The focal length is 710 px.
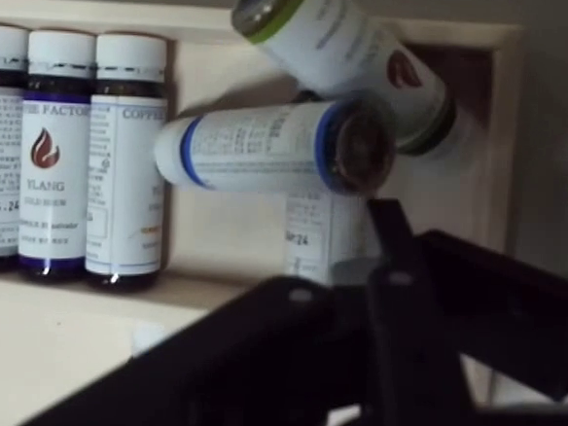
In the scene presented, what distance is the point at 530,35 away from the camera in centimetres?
20.8

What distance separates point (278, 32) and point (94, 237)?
3.80 inches

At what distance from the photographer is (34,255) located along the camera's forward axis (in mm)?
221

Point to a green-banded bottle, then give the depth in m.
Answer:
(351, 47), 0.162 m

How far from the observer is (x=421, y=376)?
0.095 meters

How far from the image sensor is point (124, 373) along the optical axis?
0.101m

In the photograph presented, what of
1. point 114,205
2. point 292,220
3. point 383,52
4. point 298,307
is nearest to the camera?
point 298,307

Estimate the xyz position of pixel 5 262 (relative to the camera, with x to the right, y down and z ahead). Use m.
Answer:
(-0.089, 0.016, 0.228)

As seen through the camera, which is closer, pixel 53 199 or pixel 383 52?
pixel 383 52

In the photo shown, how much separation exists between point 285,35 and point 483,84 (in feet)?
0.234

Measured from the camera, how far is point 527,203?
0.701ft

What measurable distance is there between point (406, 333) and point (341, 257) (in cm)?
8.0

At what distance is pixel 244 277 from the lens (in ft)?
0.723

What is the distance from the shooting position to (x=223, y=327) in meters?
0.113

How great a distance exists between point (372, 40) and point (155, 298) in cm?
10.2

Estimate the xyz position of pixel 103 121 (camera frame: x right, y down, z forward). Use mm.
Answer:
(-54, -27, 210)

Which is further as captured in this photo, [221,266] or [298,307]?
[221,266]

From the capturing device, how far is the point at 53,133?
21.5 centimetres
